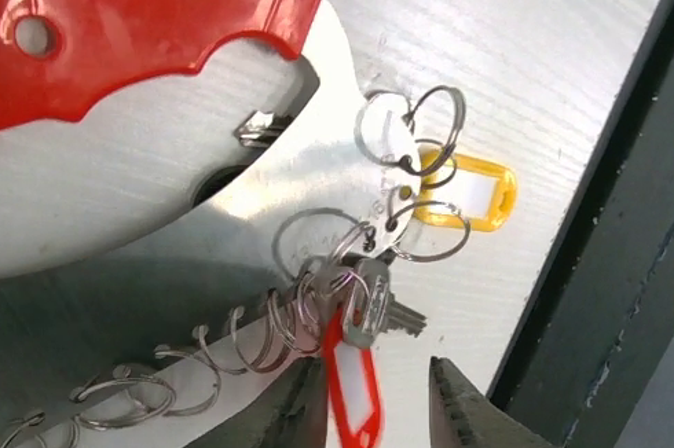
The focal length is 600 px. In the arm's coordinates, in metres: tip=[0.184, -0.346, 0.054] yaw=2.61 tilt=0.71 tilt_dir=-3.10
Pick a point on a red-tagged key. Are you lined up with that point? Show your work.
Red-tagged key: at (352, 386)
Spot straight below the gripper: (326, 327)
Offset right in the picture ~ 0.007 m
Offset up in the picture ~ -0.021 m
Picture right, in the arm's axes = (cos(yaw), sin(yaw)) = (cos(2.61), sin(2.61)) = (-0.862, 0.507)
Picture up, in the arm's axes = (-sin(yaw), cos(yaw)) = (-0.507, -0.862)
Move = offset right * picture right + offset up * picture up = 0.007 * (-0.862, 0.507) + (-0.021) * (-0.507, -0.862) = (0.005, 0.022) m
New position = tip + move = (0.184, -0.346) + (0.005, 0.022) = (0.189, -0.324) m
Length of the move = sqrt(0.005**2 + 0.022**2) = 0.023 m
Lined up (within 0.02 m)? 0.023 >= 0.02, so no
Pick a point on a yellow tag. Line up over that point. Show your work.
Yellow tag: at (483, 187)
Spot straight below the gripper: (326, 327)
Offset right in the picture ~ 0.066 m
Offset up in the picture ~ 0.025 m
Picture right, in the arm's axes = (cos(yaw), sin(yaw)) = (cos(2.61), sin(2.61)) = (-0.862, 0.507)
Picture up, in the arm's axes = (-sin(yaw), cos(yaw)) = (-0.507, -0.862)
Move = offset right * picture right + offset up * picture up = 0.066 * (-0.862, 0.507) + 0.025 * (-0.507, -0.862) = (-0.070, 0.012) m
New position = tip + move = (0.184, -0.346) + (-0.070, 0.012) = (0.114, -0.334) m
Length of the move = sqrt((-0.070)**2 + 0.012**2) = 0.071 m
Lined up to begin with (within 0.02 m)? 0.071 >= 0.02, so no
